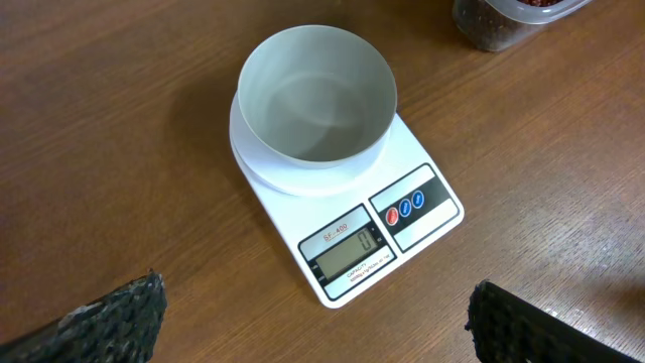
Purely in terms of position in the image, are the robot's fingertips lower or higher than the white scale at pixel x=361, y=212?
Lower
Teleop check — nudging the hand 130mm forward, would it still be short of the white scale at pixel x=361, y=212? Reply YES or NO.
YES
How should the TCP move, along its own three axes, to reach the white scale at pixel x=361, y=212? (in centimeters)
3.4cm to the right; 7.6cm down; 17.3cm forward
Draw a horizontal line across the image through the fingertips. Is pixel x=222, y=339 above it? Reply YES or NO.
NO
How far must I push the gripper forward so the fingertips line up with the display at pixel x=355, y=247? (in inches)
About 6.1in
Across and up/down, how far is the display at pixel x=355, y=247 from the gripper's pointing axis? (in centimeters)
2.8cm to the right; 10.0cm down
